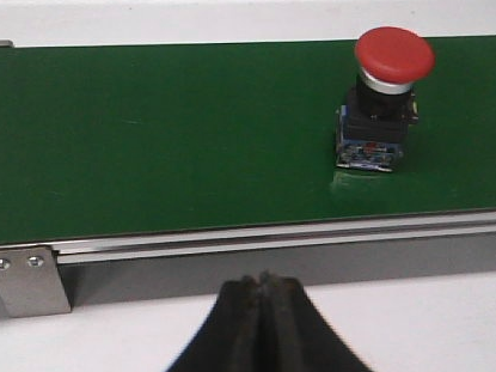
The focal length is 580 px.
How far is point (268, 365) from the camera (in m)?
0.097
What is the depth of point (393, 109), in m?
0.300
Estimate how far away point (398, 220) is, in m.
0.316
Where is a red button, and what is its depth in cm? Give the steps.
Position in the image: (392, 54)
Edge pixels: (356, 55), (434, 55)
Apparent size = 434 - 356 = 78 px
Physical size: about 3.8 cm
Distance from the camera = focal length * physical size / apparent size = 580 * 3.8 / 78 = 28.3 cm
